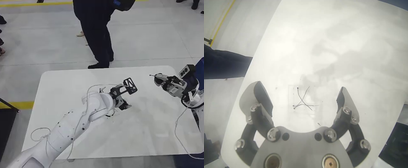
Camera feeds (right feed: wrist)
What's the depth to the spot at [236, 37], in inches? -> 56.4 inches
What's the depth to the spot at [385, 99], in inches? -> 8.4 inches
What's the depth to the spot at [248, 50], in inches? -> 51.4 inches
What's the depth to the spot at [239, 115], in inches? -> 13.5 inches
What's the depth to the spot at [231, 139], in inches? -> 13.6 inches
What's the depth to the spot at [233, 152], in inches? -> 13.4 inches
